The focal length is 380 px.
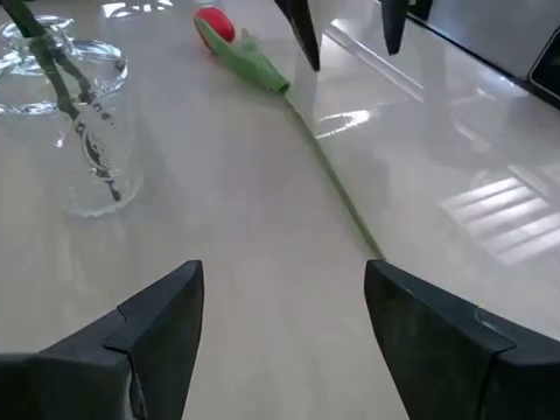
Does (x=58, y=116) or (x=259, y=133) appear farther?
(x=259, y=133)

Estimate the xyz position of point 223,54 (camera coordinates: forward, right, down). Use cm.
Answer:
(33.4, -5.1, -13.9)

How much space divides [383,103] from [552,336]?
0.20 m

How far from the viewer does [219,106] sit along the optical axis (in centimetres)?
30.9

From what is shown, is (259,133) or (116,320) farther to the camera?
(259,133)

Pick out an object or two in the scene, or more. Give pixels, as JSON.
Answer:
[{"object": "clear vase", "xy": [67, 128]}]

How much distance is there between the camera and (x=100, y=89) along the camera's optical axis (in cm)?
16.9

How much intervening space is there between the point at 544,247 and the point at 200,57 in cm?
32.1

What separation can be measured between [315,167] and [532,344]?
0.20 meters

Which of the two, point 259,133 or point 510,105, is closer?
point 259,133

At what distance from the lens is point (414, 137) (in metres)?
0.29

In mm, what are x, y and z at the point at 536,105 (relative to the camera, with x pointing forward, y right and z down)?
(326, 209, -85)

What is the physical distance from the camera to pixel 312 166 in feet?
0.86

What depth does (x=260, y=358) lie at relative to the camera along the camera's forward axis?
0.17 metres

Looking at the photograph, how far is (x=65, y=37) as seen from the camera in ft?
0.54

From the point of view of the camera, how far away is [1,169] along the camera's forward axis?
9.62 inches

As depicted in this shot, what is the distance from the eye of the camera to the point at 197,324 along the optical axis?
0.313 feet

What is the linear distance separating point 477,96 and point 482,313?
31.2 centimetres
